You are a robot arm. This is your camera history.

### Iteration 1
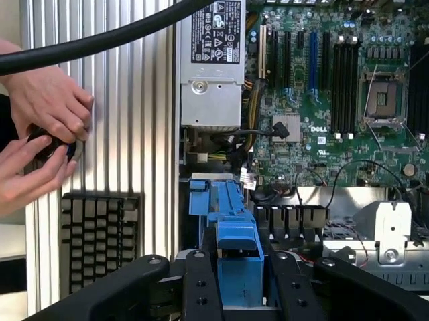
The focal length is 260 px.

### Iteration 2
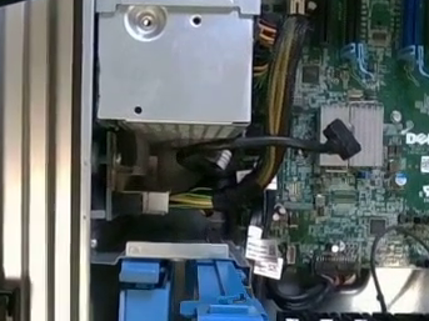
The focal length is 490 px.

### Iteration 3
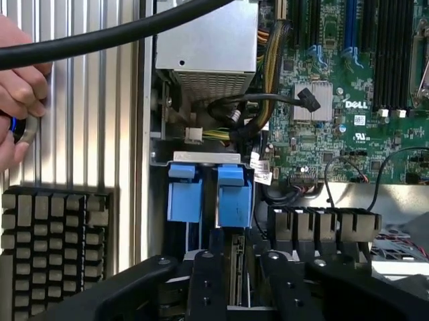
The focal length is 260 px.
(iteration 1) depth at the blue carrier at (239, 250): 0.12 m.

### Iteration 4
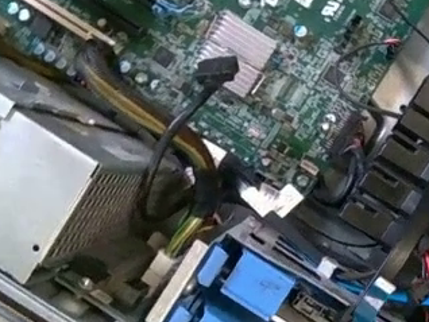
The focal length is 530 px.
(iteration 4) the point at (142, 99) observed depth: 0.31 m.
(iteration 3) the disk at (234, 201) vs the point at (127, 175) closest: The disk at (234, 201).
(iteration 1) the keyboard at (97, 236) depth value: 0.42 m.
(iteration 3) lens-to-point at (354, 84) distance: 0.31 m.
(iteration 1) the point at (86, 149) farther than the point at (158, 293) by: 0.35 m.
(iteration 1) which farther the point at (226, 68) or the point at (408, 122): The point at (408, 122).
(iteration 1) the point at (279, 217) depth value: 0.36 m.
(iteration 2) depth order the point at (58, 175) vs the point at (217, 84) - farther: The point at (58, 175).
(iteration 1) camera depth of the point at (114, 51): 0.44 m.
